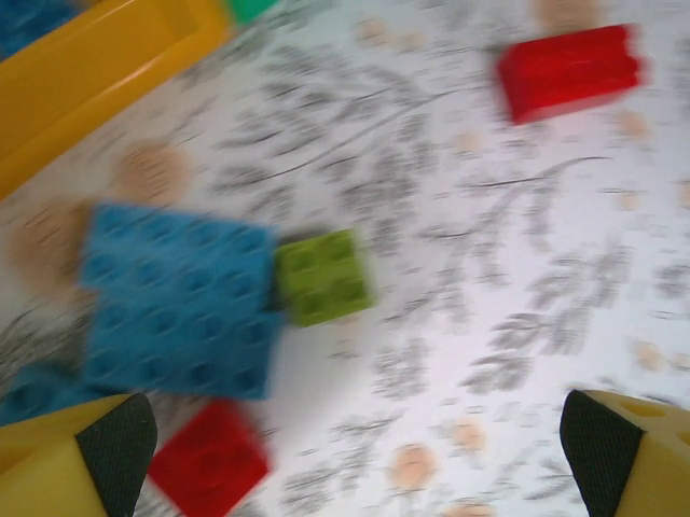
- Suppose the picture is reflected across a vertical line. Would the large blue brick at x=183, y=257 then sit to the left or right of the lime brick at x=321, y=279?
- right
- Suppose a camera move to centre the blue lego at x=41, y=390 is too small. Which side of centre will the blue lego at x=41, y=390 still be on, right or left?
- left
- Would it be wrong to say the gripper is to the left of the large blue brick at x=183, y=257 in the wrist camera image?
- yes
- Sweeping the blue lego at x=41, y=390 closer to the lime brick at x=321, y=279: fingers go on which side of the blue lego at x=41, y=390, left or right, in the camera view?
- left
